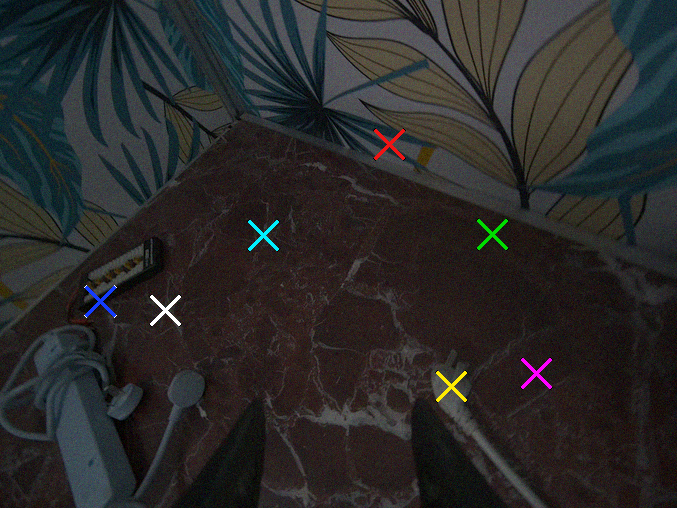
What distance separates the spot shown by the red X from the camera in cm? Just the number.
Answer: 46.7
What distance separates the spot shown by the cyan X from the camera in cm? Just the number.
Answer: 45.7
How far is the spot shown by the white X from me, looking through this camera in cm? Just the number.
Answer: 42.8
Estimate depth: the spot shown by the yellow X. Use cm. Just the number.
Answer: 26.8
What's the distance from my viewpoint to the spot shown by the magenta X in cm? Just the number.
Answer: 27.4
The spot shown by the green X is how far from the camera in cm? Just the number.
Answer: 35.8
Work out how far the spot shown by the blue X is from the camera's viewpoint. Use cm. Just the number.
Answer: 46.4
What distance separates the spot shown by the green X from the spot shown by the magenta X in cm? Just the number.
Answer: 15.5
